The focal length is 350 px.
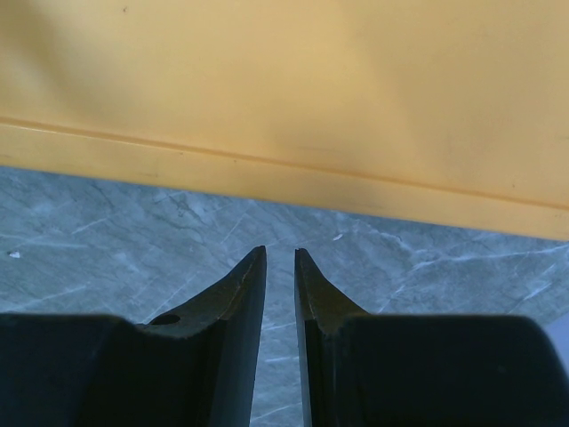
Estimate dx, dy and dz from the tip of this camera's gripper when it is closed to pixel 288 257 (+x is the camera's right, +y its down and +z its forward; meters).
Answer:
(0.003, 0.022, 0.160)

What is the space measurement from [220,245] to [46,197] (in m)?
0.135

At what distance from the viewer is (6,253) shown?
0.899 ft

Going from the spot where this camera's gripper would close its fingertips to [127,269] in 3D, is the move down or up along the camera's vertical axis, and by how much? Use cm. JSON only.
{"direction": "down", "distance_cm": 3.1}

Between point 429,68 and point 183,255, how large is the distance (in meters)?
0.242

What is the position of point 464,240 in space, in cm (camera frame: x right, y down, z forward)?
(16.2, 2.7, 32.5)

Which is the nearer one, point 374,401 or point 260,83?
point 374,401

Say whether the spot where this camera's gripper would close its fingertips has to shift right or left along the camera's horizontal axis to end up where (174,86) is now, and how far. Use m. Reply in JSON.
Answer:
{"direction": "left", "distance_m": 0.030}

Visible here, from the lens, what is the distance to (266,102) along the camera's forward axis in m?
0.112

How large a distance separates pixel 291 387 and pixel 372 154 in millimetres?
334

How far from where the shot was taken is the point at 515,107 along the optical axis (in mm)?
122

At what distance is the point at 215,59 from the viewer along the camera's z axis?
0.343ft

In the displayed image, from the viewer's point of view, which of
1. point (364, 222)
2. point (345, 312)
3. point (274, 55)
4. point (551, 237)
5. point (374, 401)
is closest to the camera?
point (374, 401)

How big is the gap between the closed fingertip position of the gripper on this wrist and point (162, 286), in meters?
0.195

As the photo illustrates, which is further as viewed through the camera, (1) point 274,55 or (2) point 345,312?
(1) point 274,55

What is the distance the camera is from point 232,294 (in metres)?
0.092

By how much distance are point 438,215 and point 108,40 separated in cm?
12.7

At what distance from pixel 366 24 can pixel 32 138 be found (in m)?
0.107

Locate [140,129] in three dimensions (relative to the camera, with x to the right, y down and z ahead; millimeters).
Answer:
(-48, -26, 111)

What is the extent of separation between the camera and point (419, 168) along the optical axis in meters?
0.128

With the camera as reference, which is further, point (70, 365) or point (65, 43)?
point (65, 43)

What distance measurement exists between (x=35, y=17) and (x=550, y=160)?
0.583ft

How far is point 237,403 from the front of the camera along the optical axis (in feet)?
0.259

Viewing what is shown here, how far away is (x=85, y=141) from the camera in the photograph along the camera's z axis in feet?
0.351

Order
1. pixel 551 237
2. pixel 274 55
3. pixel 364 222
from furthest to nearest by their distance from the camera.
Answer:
pixel 364 222 → pixel 551 237 → pixel 274 55

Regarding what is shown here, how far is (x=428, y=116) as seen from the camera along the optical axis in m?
0.120

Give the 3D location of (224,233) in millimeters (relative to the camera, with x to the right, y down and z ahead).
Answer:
(-56, 18, 291)
